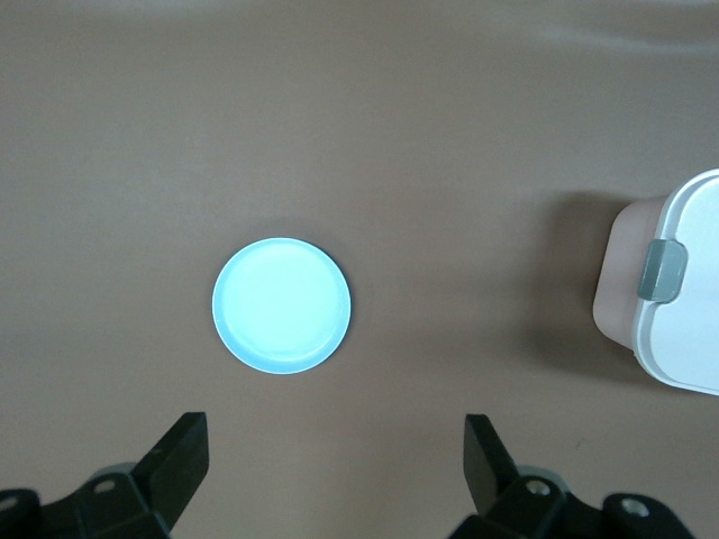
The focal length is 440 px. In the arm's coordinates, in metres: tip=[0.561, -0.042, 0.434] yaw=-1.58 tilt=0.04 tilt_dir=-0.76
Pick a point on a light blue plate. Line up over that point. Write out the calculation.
Light blue plate: pixel (281, 297)
Going straight down, the gripper lands at: (347, 301)
Offset right in the picture ~ -0.091 m
Offset up in the picture ~ 0.007 m
Picture right, in the arm's axes = (cos(yaw), sin(yaw)) = (cos(-1.58), sin(-1.58)) = (-0.009, -1.000)
Picture up, in the arm's axes = (-sin(yaw), cos(yaw)) = (1.000, -0.009)
Move = offset right * picture right + offset up * picture up = -0.091 * (-0.009, -1.000) + 0.007 * (1.000, -0.009) = (0.008, 0.091) m
Goal = tip + move = (0.561, -0.042) + (0.008, 0.091) = (0.569, 0.049) m
Distance to move = sqrt(0.008**2 + 0.091**2) = 0.091 m
Lined up to begin with (within 0.02 m)? 0.091 >= 0.02, so no
